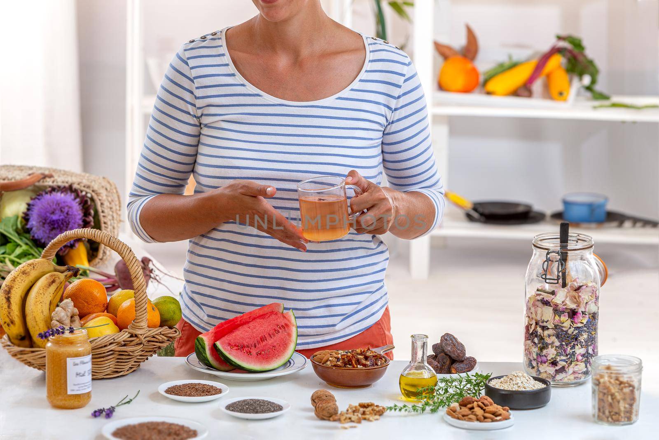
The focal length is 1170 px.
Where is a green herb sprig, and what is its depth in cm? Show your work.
Position in the image: (445, 392)
Edges: (387, 410), (491, 375)
Apparent size = √((491 − 387)² + (410 − 375)²) = 110 px
Real size ≈ 18.5 cm
Distance from the camera = focal length × real size / apparent size = 1170 × 18.5 / 110 = 196.8 cm
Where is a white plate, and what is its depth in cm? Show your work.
Position in the image: (251, 377)
Edges: (185, 362), (308, 363)
Apparent size = √((308 − 185)² + (363 − 362)²) = 123 px
Real size ≈ 21.6 cm
Distance from the camera = focal length × real size / apparent size = 1170 × 21.6 / 123 = 205.5 cm
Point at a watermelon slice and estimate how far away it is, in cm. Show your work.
Position in the image: (224, 330)
Edges: (197, 358), (281, 303)
Apparent size = √((281 − 197)² + (358 − 303)²) = 100 px
Real size ≈ 17.8 cm
Distance from the camera = focal length × real size / apparent size = 1170 × 17.8 / 100 = 208.3 cm
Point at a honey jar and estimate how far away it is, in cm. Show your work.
Position in the image: (68, 369)
Edges: (68, 408), (70, 332)
Apparent size = √((70 − 68)² + (408 − 332)²) = 76 px
Real size ≈ 12.3 cm
Distance from the camera = focal length × real size / apparent size = 1170 × 12.3 / 76 = 189.4 cm
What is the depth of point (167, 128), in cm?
225.4
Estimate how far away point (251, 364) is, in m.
2.06
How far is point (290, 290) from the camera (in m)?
2.25
